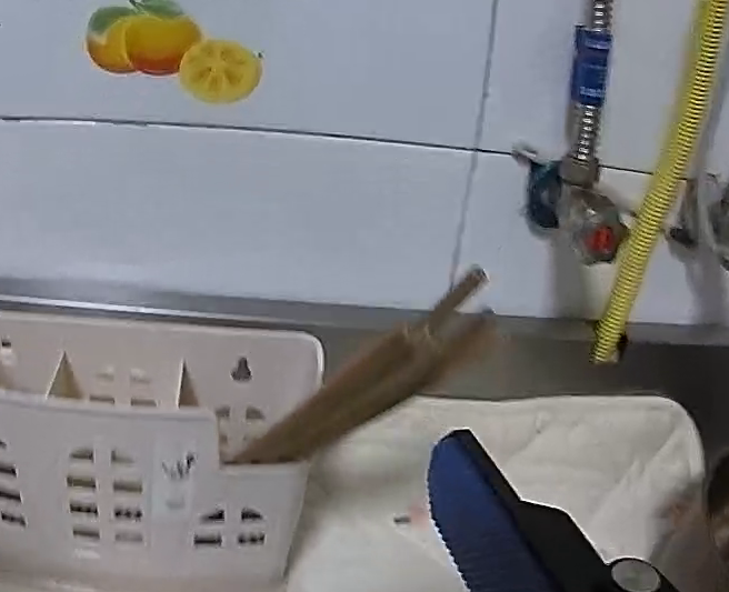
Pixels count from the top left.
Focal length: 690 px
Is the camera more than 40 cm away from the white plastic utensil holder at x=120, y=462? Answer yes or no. No.
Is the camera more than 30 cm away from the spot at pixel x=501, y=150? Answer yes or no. Yes.
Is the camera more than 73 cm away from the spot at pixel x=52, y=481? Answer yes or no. No.
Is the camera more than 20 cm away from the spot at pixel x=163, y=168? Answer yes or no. Yes.
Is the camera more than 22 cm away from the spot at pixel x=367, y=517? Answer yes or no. Yes.
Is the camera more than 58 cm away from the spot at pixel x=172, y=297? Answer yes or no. No.
